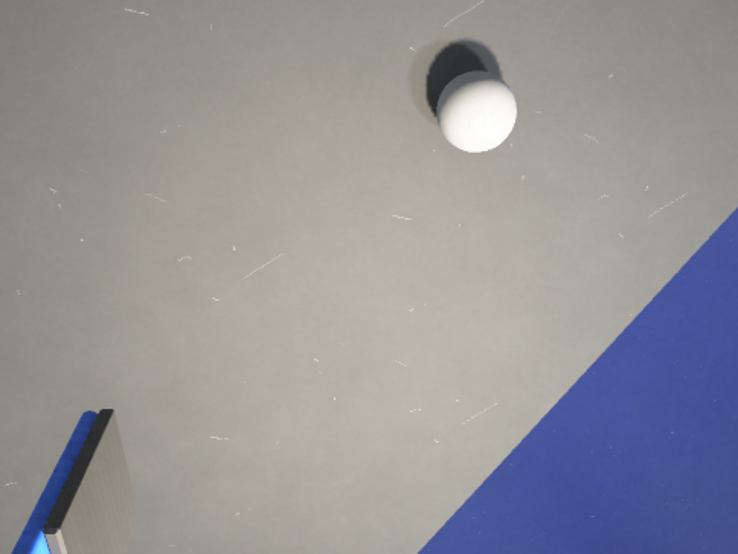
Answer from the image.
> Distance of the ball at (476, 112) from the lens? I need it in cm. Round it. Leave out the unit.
37
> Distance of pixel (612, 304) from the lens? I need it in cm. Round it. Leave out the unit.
47
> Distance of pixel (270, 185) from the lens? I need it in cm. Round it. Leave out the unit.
41
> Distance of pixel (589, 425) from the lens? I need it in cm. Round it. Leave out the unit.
131
